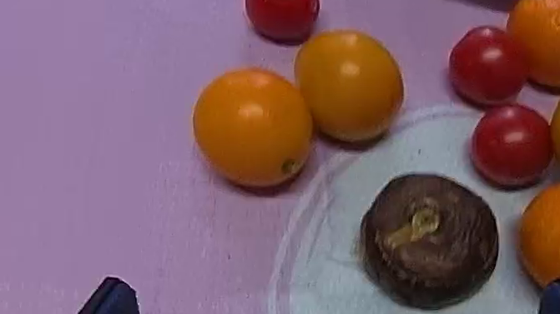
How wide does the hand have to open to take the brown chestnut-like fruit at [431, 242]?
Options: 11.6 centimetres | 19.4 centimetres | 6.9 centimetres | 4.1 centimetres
4.1 centimetres

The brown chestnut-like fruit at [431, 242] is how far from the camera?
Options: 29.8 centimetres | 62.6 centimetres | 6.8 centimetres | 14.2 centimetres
14.2 centimetres

